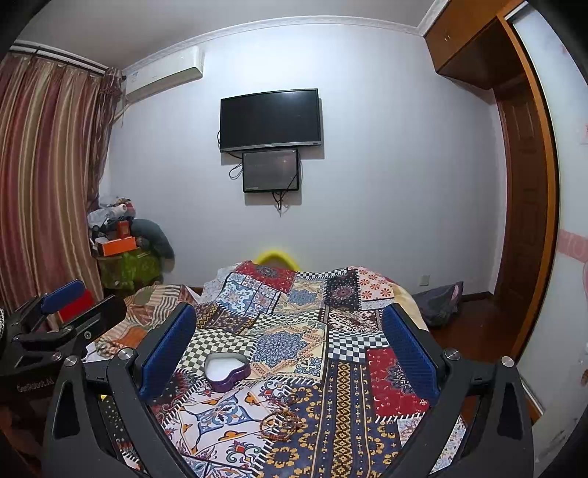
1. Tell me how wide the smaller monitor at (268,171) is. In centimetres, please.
39.3 centimetres wide.
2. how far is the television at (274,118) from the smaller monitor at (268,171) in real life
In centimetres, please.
39.5 centimetres
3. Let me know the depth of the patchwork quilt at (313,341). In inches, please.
Estimated at 19.4 inches.
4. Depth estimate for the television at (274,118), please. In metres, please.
Roughly 1.424 metres from the viewpoint.
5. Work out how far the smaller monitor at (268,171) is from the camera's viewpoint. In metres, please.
The depth is 1.503 metres.
